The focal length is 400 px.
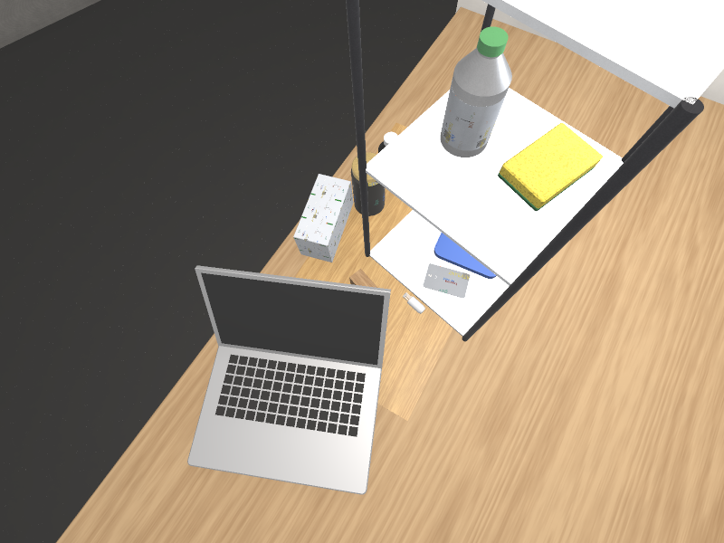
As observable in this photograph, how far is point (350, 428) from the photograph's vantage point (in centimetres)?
71.8

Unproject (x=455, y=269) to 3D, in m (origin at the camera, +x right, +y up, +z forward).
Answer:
(0.193, 0.005, 0.827)

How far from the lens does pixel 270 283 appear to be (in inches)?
25.69

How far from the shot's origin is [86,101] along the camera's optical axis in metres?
2.134

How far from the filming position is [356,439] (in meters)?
0.712

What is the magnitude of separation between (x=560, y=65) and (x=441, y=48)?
307 mm

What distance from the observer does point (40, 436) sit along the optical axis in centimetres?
152.8

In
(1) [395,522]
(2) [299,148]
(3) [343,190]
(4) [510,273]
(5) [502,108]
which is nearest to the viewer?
(4) [510,273]

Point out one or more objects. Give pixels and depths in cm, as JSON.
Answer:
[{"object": "bottle", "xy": [476, 95], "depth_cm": 46.3}, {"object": "sponge", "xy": [548, 166], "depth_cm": 52.6}, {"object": "box", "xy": [324, 218], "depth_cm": 79.1}, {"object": "laptop", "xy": [291, 378], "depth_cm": 75.3}]

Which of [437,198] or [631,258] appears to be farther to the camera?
[631,258]

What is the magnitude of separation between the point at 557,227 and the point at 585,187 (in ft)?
0.250

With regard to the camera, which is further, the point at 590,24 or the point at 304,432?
the point at 304,432

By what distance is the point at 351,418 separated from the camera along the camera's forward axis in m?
0.724

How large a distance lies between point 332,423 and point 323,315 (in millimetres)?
204

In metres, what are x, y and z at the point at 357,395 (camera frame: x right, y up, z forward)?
(-0.009, -0.227, 0.738)

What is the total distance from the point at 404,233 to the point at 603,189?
1.891ft

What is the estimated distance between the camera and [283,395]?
0.742 m

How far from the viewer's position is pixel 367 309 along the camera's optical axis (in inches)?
25.89
